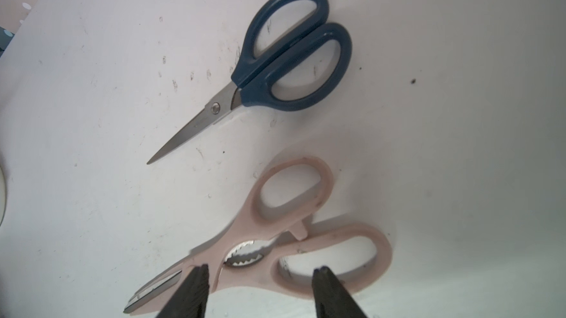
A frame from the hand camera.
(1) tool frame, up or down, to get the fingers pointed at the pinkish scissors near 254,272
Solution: down
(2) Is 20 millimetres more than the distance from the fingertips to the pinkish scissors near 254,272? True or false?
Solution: false
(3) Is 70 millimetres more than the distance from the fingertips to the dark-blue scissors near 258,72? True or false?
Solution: false
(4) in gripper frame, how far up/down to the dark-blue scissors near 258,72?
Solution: up 70 millimetres
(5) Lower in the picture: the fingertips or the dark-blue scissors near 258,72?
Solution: the fingertips
